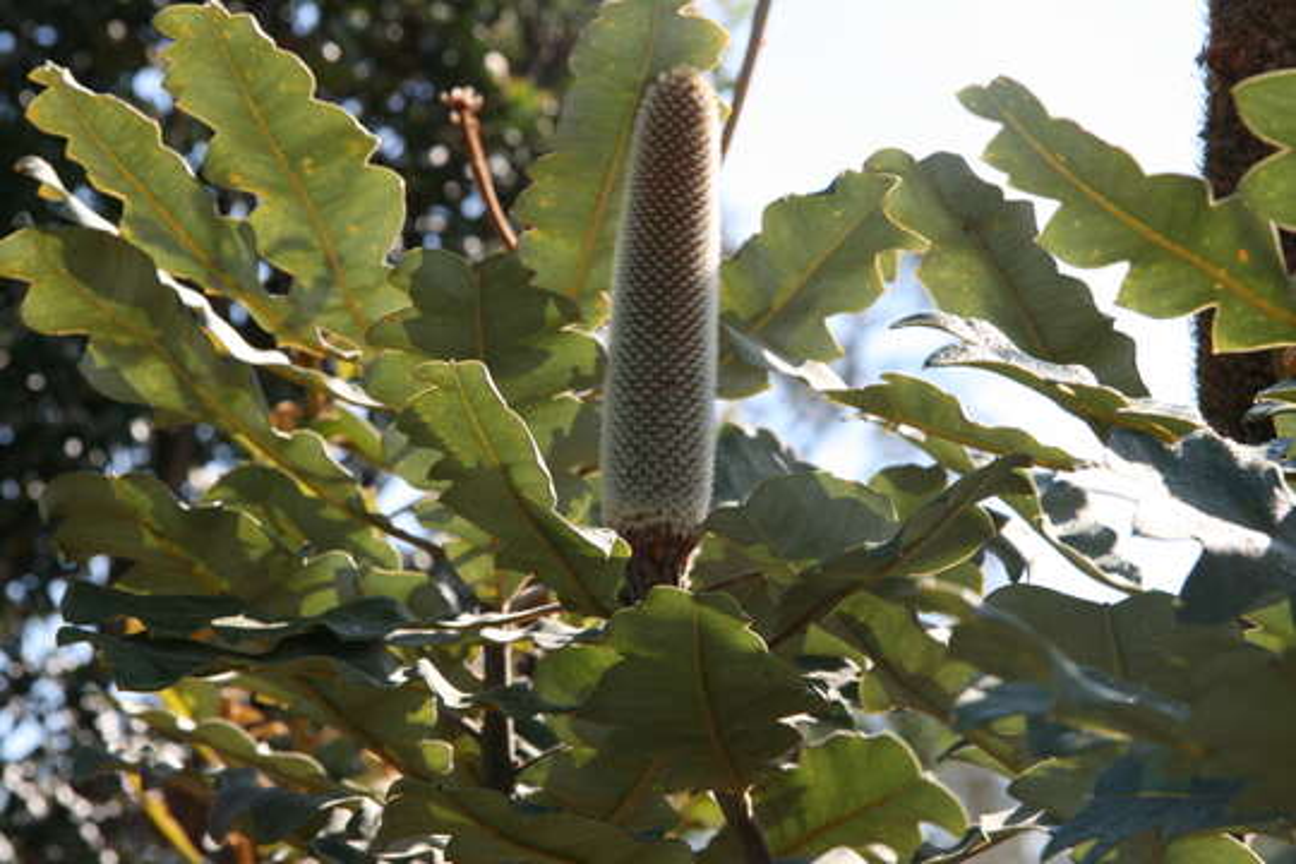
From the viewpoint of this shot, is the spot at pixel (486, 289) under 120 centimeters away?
Yes.
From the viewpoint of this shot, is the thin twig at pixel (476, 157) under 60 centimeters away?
No.
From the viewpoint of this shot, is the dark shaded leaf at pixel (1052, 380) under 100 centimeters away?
Yes.
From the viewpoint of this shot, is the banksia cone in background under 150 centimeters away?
Yes.
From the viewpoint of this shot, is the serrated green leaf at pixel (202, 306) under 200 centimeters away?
Yes.
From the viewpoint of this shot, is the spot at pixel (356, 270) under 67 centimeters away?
No.
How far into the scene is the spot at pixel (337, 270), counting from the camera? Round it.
90 centimeters.
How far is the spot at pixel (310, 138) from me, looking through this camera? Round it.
88 centimeters.
